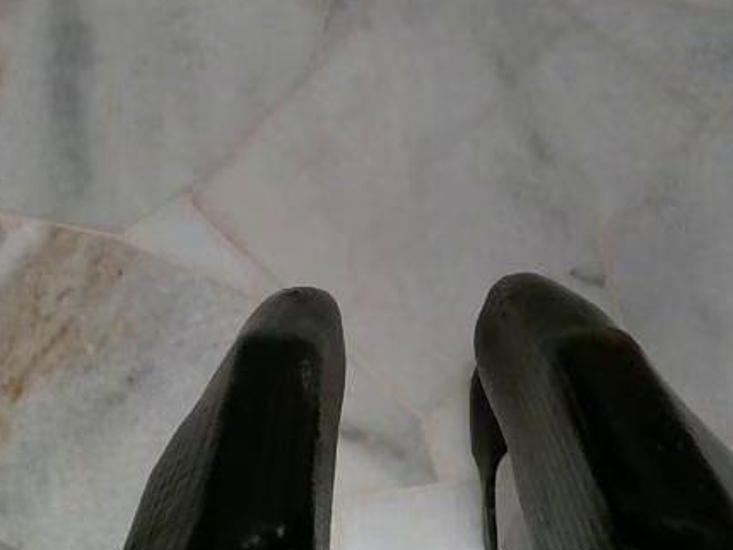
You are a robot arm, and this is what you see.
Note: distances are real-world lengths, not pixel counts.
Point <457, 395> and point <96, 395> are 35.5 centimeters apart.
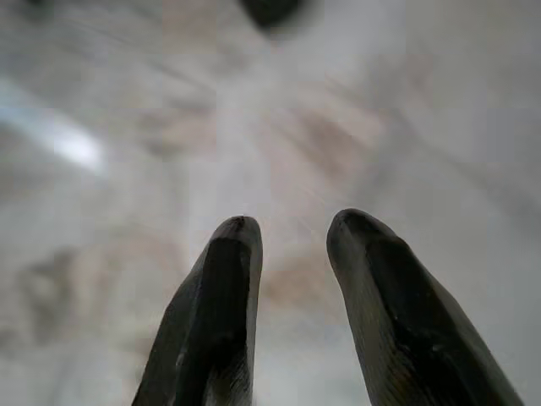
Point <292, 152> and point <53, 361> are 77.7 centimeters apart.
